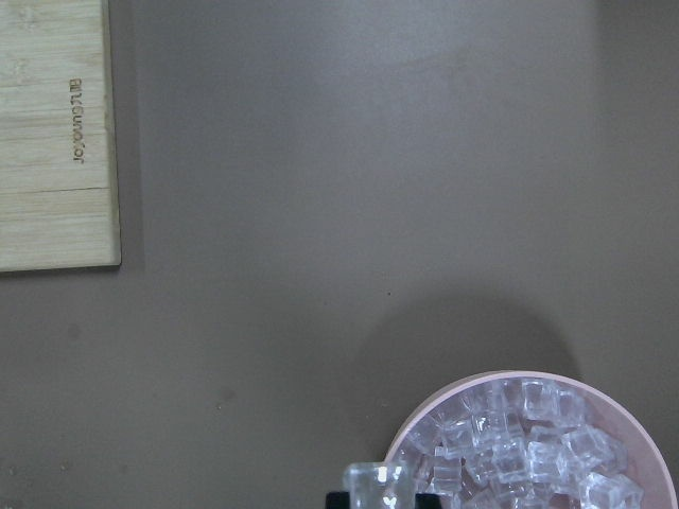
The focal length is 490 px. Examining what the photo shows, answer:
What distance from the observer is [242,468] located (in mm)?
416

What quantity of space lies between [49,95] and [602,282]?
0.49m

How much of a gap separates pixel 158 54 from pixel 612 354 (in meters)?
0.46

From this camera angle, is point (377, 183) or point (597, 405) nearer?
point (597, 405)

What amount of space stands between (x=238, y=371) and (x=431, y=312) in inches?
6.74

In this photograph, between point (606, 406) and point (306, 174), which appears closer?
point (606, 406)

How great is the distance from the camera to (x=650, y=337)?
41.0 cm

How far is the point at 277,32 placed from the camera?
418 mm

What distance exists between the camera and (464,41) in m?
0.41

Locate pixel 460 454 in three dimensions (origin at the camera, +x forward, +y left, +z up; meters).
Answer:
(0.343, -0.084, -0.141)

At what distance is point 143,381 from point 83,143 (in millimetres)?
205

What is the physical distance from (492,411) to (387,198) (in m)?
0.18

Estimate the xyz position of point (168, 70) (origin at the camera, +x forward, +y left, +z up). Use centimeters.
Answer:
(42.0, 14.8, 15.6)

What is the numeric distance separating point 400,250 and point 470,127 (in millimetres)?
120

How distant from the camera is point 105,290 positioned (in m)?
0.42

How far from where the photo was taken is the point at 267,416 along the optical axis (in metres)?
0.42

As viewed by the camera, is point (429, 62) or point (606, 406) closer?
point (606, 406)

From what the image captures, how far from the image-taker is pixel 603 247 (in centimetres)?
41.1

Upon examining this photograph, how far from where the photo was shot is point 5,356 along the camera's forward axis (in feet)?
1.38

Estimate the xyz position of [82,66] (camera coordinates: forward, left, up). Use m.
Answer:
(0.404, 0.214, 0.154)

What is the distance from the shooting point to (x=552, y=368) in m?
0.41
